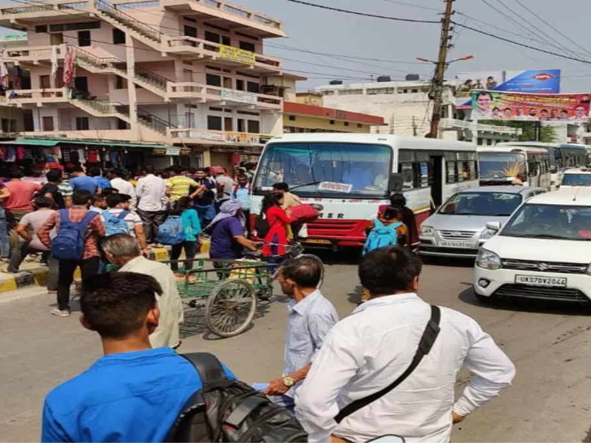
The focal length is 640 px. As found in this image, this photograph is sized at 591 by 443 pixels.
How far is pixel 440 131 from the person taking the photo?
196 ft

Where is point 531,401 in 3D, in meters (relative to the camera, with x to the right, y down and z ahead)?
(1.85, 1.41, 5.11)

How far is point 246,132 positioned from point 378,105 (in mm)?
22033

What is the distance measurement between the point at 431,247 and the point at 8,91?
117 feet

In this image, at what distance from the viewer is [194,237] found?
931 cm

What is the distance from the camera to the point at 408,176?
13.0m

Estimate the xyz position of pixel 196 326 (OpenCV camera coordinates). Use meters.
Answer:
(-1.12, 1.19, 7.18)

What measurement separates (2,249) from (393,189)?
6.80m

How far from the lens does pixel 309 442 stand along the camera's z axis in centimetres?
217

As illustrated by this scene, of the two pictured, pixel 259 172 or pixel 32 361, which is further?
pixel 259 172

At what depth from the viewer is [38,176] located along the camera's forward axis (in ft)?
51.1

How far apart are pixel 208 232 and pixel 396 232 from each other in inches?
255

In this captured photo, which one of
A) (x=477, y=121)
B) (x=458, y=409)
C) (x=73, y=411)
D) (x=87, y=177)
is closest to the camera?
(x=73, y=411)

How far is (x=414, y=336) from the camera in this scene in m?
2.33

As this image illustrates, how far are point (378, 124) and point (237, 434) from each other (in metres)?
53.8

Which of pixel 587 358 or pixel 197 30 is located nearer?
pixel 587 358

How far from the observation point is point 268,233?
28.0 feet

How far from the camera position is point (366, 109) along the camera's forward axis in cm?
6253

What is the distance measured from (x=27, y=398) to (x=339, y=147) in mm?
8191

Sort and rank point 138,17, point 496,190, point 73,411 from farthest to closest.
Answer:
1. point 138,17
2. point 496,190
3. point 73,411

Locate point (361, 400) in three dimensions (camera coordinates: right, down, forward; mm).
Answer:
(240, 653, 2339)

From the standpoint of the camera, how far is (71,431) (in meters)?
1.67

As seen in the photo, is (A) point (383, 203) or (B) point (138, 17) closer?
(A) point (383, 203)
